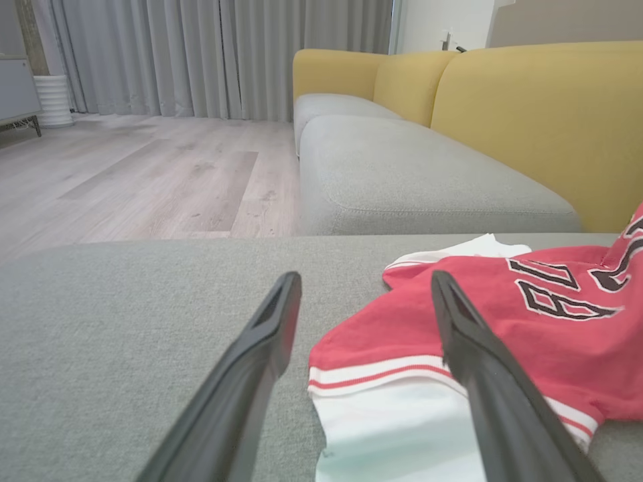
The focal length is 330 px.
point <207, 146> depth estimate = 231 centimetres
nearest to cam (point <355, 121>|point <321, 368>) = point <321, 368>
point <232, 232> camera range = 120 centimetres
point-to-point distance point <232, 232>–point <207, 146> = 134 centimetres
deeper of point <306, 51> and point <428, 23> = point <306, 51>
